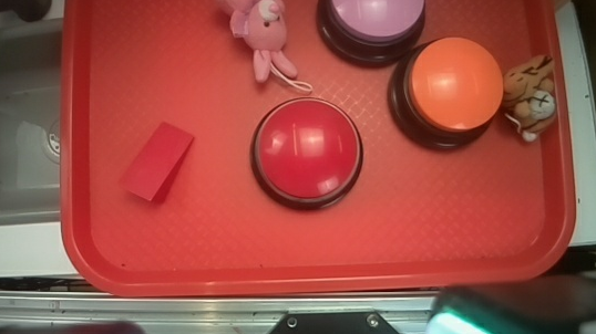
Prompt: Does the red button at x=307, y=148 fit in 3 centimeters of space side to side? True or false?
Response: false

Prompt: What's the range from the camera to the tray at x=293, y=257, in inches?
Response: 11.6 inches

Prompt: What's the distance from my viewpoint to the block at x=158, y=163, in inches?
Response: 11.1 inches

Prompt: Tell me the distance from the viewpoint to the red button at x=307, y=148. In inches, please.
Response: 10.6 inches

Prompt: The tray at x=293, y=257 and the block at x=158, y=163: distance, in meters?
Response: 0.128 meters

